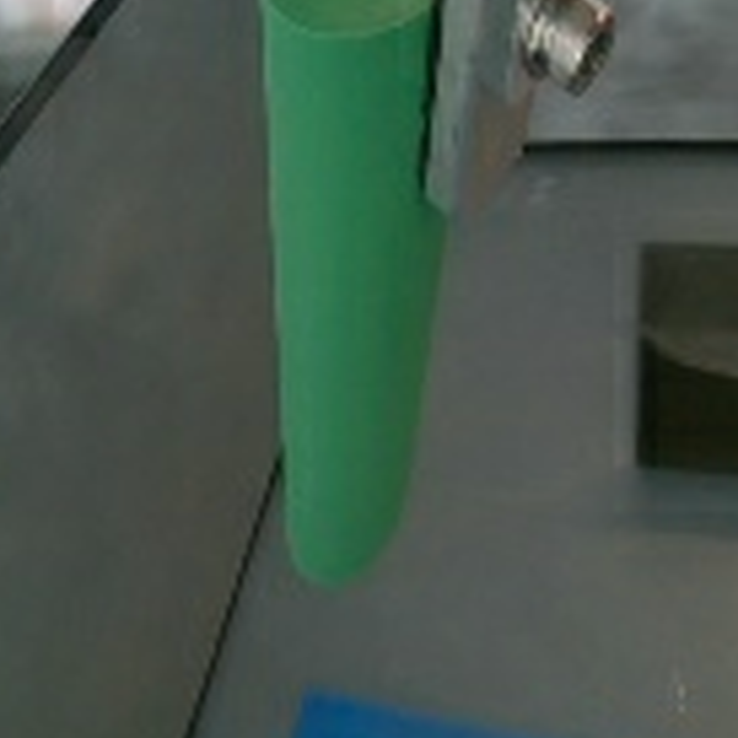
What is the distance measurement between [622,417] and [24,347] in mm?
337

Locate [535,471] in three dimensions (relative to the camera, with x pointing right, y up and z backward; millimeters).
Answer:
(95, -43, -493)

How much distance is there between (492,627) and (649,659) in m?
0.075

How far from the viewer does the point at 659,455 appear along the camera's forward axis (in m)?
0.475

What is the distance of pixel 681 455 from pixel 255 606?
241 mm

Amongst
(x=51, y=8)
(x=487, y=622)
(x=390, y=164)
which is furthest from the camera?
(x=51, y=8)

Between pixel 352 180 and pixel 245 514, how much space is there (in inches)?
15.15

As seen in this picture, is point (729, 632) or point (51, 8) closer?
point (729, 632)

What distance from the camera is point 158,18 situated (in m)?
0.569

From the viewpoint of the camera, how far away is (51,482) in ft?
1.401

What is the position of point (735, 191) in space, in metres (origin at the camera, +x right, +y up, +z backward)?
(0.257, 0.094, -0.591)

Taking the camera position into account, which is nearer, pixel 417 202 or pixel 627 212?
pixel 417 202

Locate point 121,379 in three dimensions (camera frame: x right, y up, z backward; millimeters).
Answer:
(-138, -4, -469)

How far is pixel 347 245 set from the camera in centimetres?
13.7

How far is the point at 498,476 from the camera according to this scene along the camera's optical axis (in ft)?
1.623

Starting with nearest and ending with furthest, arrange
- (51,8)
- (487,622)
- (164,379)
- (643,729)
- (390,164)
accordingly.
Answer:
(390,164)
(643,729)
(487,622)
(164,379)
(51,8)

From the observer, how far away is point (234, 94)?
593 millimetres

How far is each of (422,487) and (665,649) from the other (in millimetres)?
145

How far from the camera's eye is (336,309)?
150mm

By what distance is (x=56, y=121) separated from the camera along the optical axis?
493mm

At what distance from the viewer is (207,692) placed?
452 mm

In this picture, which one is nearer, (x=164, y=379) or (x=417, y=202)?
(x=417, y=202)

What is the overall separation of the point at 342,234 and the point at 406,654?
334 millimetres
